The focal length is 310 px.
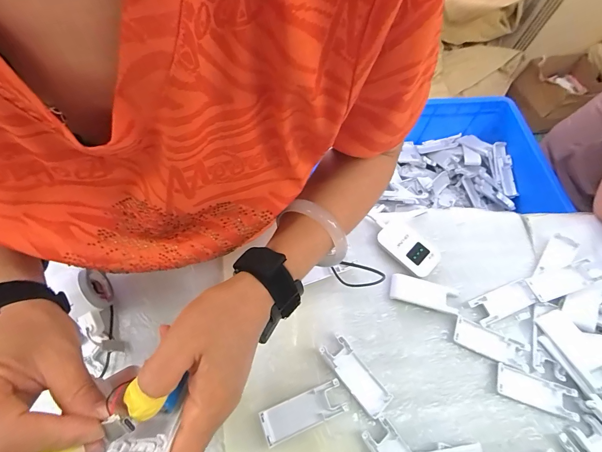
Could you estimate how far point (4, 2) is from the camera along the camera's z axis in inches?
5.18

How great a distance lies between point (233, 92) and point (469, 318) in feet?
1.518

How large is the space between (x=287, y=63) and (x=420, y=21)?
76 mm

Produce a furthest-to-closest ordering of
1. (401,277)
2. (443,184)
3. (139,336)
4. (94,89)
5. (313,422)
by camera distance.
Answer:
1. (443,184)
2. (401,277)
3. (139,336)
4. (313,422)
5. (94,89)

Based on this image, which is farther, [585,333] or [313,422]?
[585,333]

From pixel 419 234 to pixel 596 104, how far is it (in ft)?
1.944

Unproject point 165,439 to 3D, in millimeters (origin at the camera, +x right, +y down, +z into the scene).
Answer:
(-79, 124, 183)

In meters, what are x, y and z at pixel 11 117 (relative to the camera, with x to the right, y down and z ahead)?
(-0.149, -0.056, 0.162)

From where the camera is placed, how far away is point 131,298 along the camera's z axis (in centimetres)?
45.1

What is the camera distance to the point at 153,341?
0.428m

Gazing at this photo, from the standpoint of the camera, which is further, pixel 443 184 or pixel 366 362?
pixel 443 184

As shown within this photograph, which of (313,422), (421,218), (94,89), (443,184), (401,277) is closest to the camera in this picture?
(94,89)

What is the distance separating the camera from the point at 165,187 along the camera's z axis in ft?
0.675

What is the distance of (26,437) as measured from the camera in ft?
0.514

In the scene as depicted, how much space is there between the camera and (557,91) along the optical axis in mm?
1499

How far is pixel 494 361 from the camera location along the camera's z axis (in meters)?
0.447

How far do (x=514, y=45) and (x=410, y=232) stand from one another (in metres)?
1.537

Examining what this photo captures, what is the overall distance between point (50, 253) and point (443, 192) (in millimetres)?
837

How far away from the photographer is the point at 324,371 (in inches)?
16.36

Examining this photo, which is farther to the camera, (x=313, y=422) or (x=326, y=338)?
(x=326, y=338)

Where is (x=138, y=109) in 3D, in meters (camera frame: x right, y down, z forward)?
(-0.088, -0.063, 0.170)

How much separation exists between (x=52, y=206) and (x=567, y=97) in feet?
6.464

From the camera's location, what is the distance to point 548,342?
0.454 metres
